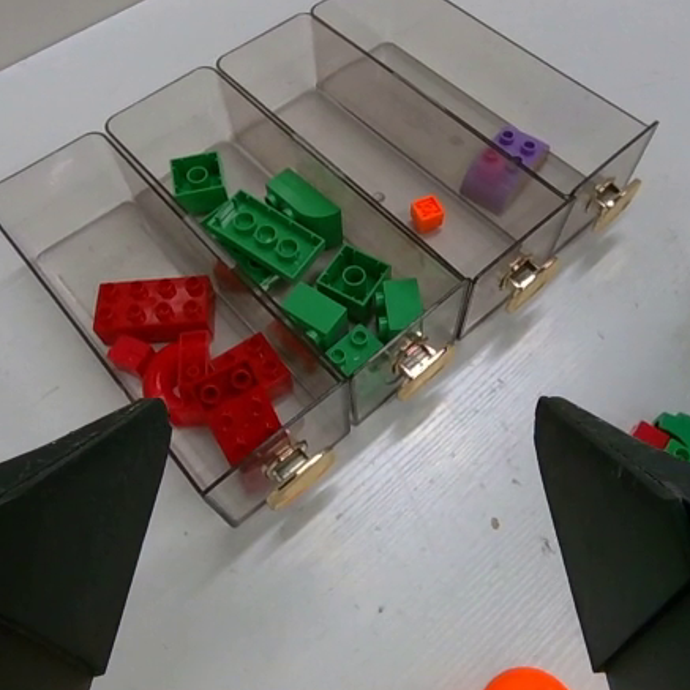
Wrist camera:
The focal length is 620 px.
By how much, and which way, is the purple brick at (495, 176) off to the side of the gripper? Right: 81 millimetres.
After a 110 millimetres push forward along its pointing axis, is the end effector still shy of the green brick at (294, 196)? Yes.
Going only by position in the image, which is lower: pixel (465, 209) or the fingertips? The fingertips.
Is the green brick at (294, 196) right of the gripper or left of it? Left.
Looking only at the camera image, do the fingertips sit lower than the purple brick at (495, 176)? Yes.
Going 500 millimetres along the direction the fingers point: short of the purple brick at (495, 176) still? No.
